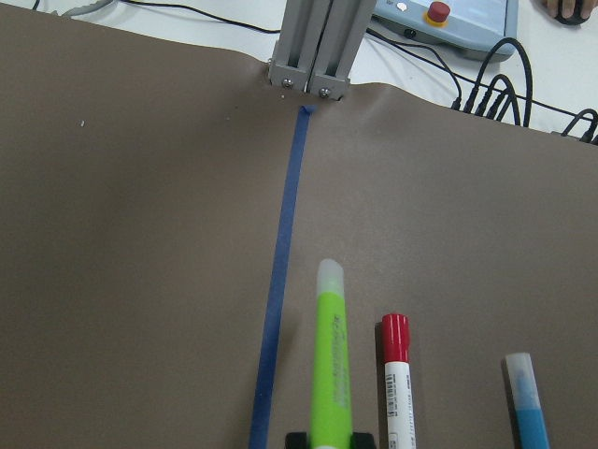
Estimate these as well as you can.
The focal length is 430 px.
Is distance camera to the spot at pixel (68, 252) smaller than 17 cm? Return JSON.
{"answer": false}
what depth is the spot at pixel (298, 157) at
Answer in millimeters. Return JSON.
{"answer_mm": 348}
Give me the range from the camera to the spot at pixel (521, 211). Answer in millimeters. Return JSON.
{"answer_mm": 369}
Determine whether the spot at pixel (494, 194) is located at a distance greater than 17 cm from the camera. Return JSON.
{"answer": true}
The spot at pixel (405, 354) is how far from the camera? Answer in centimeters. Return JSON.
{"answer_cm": 27.2}
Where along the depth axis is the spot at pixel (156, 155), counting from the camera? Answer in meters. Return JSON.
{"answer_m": 0.322}
